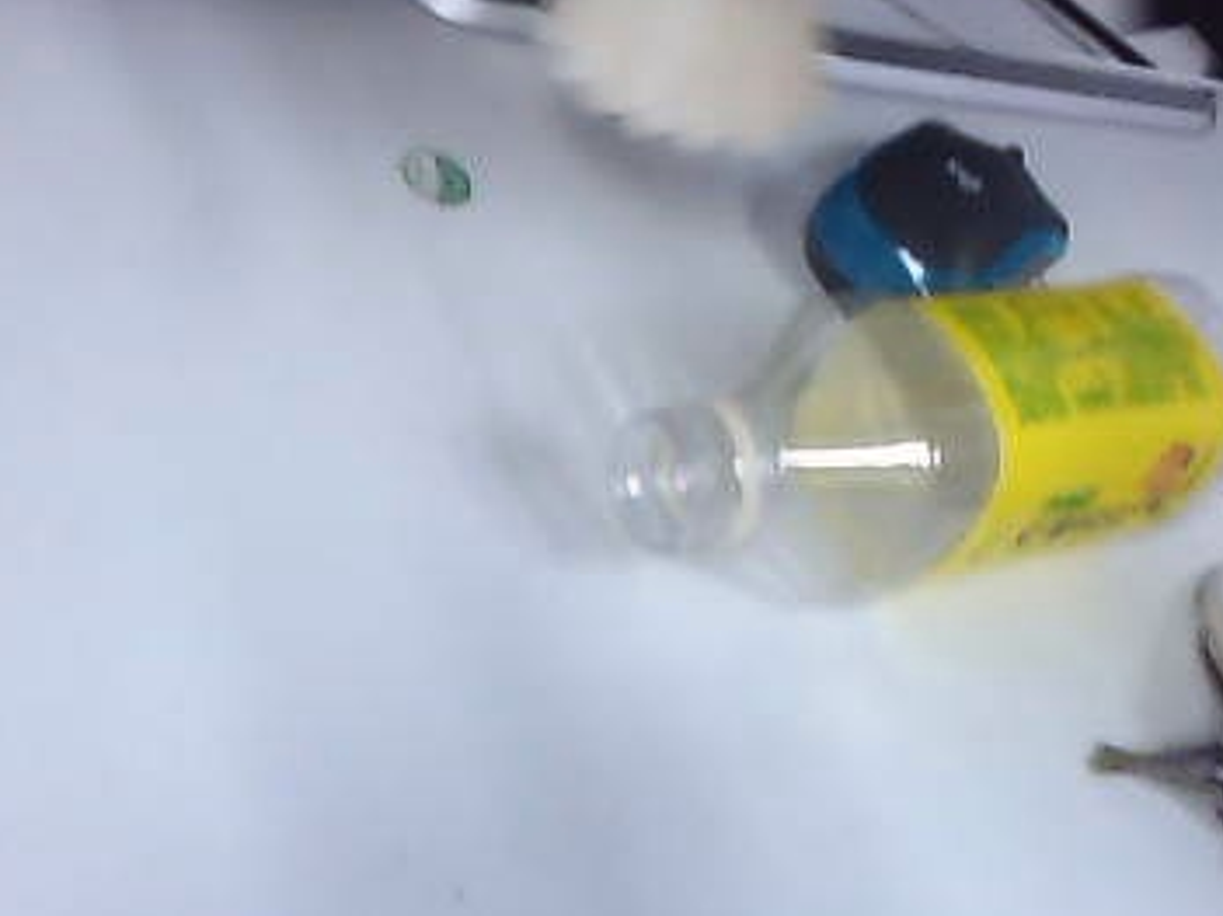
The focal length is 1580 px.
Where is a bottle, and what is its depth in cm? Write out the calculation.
Location: (914, 437)
Edge pixels: (900, 302), (967, 569)
Size in the image = sqrt((967 - 900)^2 + (569 - 302)^2) = 275 px
Actual size: about 6.1 cm
Depth = focal length * actual size / size in the image = 1580 * 6.1 / 275 = 35.0 cm
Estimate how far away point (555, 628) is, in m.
0.322
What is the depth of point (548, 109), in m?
0.431
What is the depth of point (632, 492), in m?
0.323
